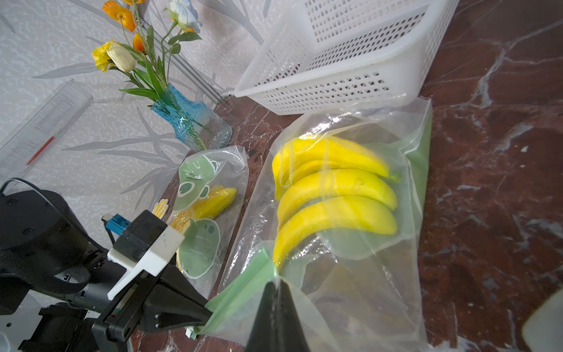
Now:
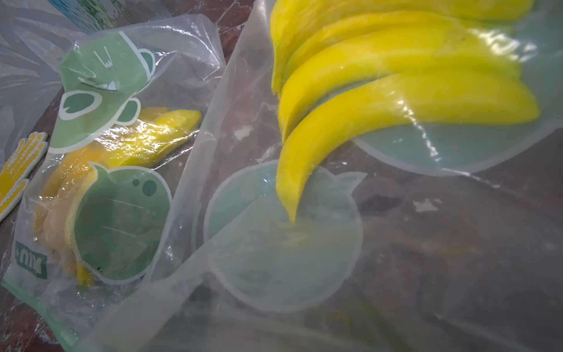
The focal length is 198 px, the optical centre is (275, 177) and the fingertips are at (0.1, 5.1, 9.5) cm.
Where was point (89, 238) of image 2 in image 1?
[184, 255]
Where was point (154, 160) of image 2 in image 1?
[214, 215]
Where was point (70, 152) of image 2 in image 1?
[180, 212]
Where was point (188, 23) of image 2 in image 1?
[231, 149]
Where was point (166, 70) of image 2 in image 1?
[221, 170]
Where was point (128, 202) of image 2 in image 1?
[201, 237]
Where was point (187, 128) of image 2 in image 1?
[229, 198]
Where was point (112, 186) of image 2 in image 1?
[196, 228]
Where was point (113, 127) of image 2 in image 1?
[198, 200]
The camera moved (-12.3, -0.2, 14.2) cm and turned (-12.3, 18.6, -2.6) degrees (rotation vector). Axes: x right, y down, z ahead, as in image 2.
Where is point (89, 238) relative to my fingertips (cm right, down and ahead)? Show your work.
Same point in image 1: (184, 255)
Lens distortion: small, but non-square pixels can throw off triangulation
Depth ≈ 19.9 cm
Right of the camera ≈ -18.7 cm
Down from the camera ≈ 5.7 cm
Offset = (right, down, depth) - fingertips = (-18.7, 5.7, 19.9) - (0.1, 5.1, 9.5) = (-18.8, 0.6, 10.4) cm
Between the fingers? no
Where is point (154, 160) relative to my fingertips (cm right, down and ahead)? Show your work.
Same point in image 1: (214, 215)
Lens distortion: small
With the camera's turn undone = (214, 215) rotated by (12.3, -18.6, 2.6) degrees = (133, 170)
Shift in x = 133 - 154 = -21 px
Pixels from centre = 133 - 275 = -142 px
Depth = (focal length * move right - pixels from centre * move ahead) / shift = (198 * (-12.3) - (-142) * 14.2) / (-21) = (-2435.4 - (-2016.4)) / (-21) = -419 / (-21) = 20.0 cm
Right of the camera = (x - centre x) * depth / focal length = (154 - 275) * 20.0 / 198 = -12.2 cm
Down from the camera = (y - centre y) * depth / focal length = (160 - 177) * 20.0 / 198 = -1.7 cm
Offset = (right, down, depth) - fingertips = (-12.2, -1.7, 20.0) - (0.1, 5.1, 9.5) = (-12.3, -6.8, 10.5) cm
Between the fingers? no
